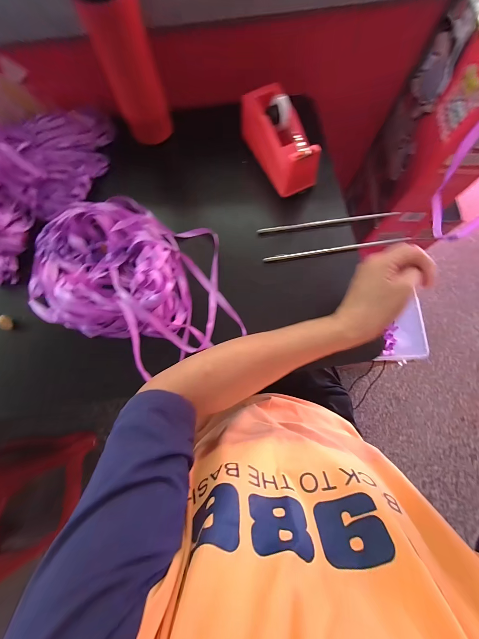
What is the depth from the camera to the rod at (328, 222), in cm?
37.8
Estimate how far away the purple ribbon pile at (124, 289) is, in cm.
34.6
